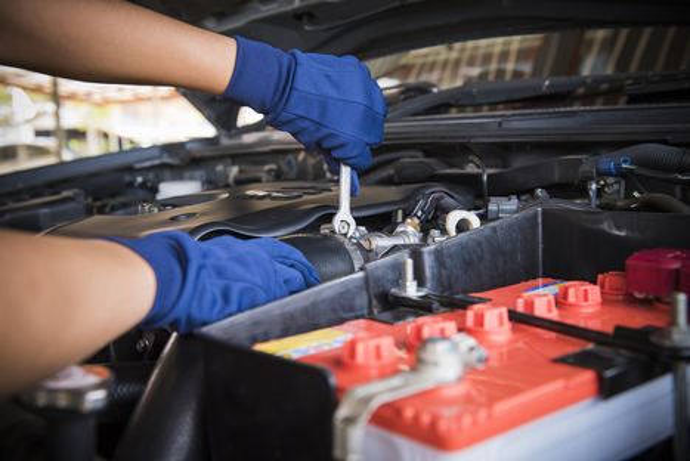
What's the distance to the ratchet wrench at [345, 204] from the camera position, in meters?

0.79 meters.

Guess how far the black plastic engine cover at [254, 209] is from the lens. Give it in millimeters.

919 millimeters.

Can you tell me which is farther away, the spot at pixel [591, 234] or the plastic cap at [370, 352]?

The spot at pixel [591, 234].

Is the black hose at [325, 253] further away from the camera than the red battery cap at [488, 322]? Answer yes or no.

Yes.

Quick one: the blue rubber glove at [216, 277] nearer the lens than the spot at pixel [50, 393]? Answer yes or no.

No.

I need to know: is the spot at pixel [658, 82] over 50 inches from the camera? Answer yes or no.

No.

